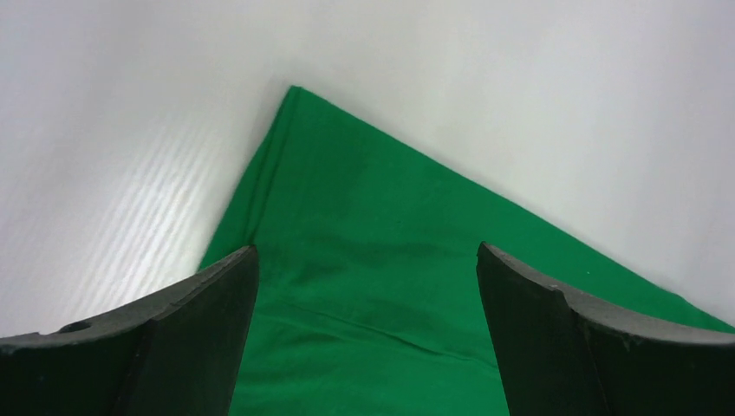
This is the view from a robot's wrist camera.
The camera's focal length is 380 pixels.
Input: Camera-to-spot at pixel (518, 226) range? No need to be exact. Write numbers in words.
Output: twenty-nine centimetres
Input: How far is it from the spot at pixel (125, 144) over to the spot at pixel (102, 50)? No need to be exact. Write numbers in words.
Output: five centimetres
Input: Can you tell me whether the spot at pixel (407, 73) or the spot at pixel (708, 191) is closer to the camera?
Output: the spot at pixel (407, 73)
Input: Tell me the distance between the camera and the spot at pixel (102, 50). No need to be exact. Write numbers in words.
Output: nineteen centimetres
Input: Say how far the spot at pixel (518, 226) is from the spot at pixel (407, 73). No need to be exact. Write numbers in words.
Output: fourteen centimetres
Input: Please tell me the depth of the spot at pixel (121, 333) as seen from the camera. No need to be exact. Write numbers in words.
Output: seven centimetres
